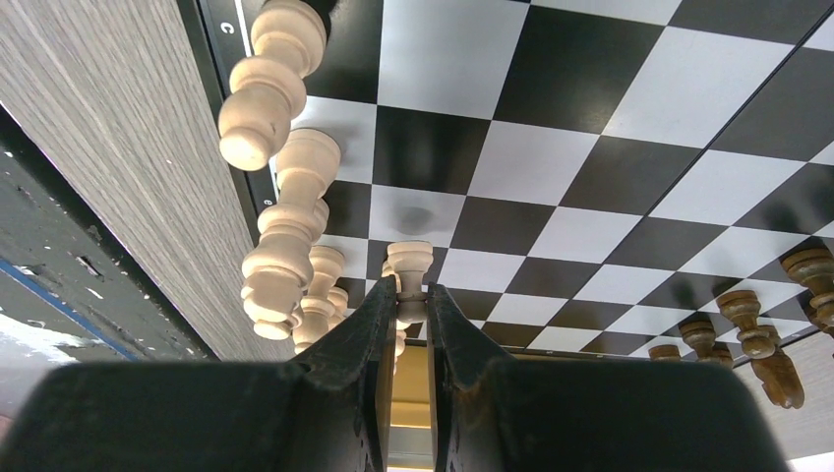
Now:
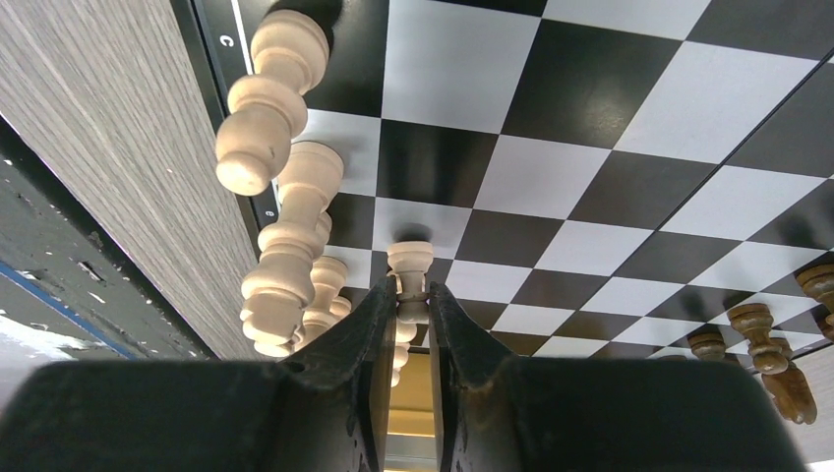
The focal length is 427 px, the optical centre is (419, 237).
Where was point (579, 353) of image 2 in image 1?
[573, 344]
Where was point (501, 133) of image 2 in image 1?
[493, 119]
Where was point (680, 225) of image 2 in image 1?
[667, 211]
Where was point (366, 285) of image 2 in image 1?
[363, 275]
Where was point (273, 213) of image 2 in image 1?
[272, 202]
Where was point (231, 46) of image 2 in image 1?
[232, 33]
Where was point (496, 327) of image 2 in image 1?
[491, 318]
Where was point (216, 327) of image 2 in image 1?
[214, 323]
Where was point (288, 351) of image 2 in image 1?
[288, 336]
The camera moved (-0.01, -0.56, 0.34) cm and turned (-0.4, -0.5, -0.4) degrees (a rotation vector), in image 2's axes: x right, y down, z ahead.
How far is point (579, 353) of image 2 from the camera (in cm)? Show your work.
In image 1: (573, 344)
Lens distortion: small
With the camera's turn undone = (573, 344) rotated by (0.4, 0.5, 0.4) degrees = (576, 342)
Shift in y = 342 - 353 = -11 px
Pixels from centre = 342 - 237 = 105 px
Depth = (focal length * move down - pixels from centre * move ahead) / shift = (427 * (-0.56) - 105 * 0.34) / (-11) = (-239.12 - 35.7) / (-11) = -274.82 / (-11) = 25.0 cm
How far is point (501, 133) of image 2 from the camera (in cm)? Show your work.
In image 1: (493, 119)
Lens distortion: small
With the camera's turn undone = (493, 119) rotated by (0.4, 0.5, 0.4) degrees = (498, 116)
Shift in y = 116 - 133 = -17 px
Pixels from centre = 116 - 237 = -121 px
Depth = (focal length * move down - pixels from centre * move ahead) / shift = (427 * (-0.56) - (-121) * 0.34) / (-17) = (-239.12 - (-41.14)) / (-17) = -197.98 / (-17) = 11.6 cm
